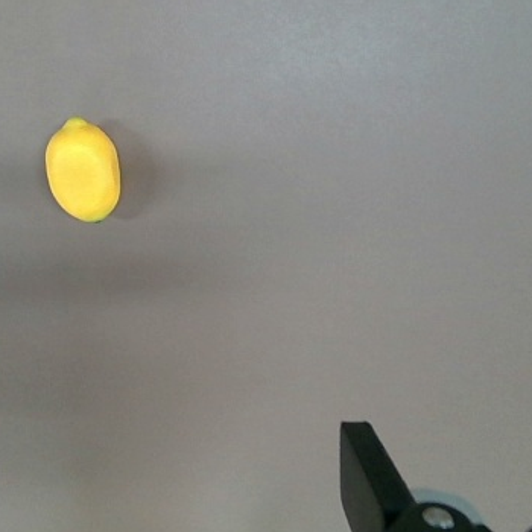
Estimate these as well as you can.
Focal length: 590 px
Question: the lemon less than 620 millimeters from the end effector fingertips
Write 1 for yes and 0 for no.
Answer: 1

